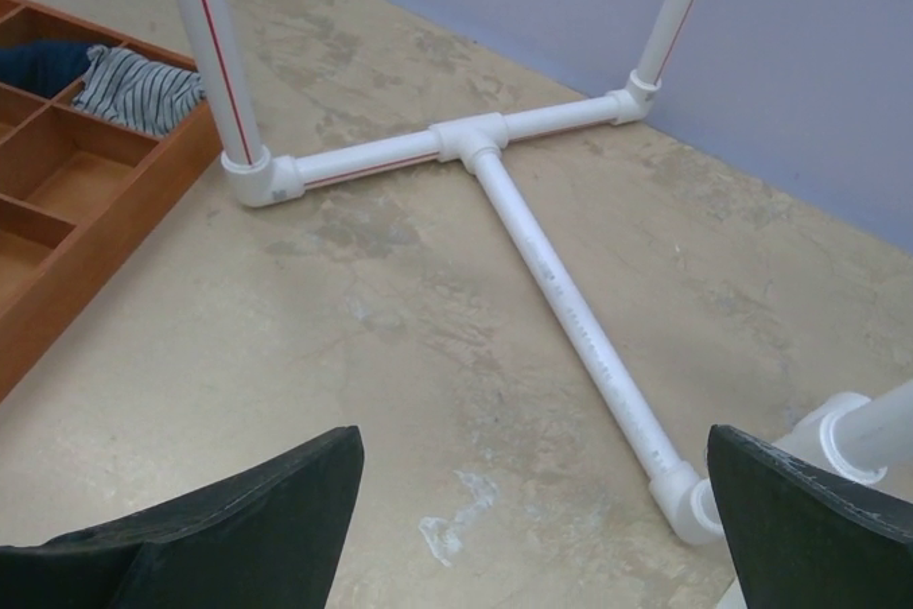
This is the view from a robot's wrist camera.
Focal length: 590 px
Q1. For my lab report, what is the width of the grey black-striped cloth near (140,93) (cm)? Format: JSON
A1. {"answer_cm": 8.0}

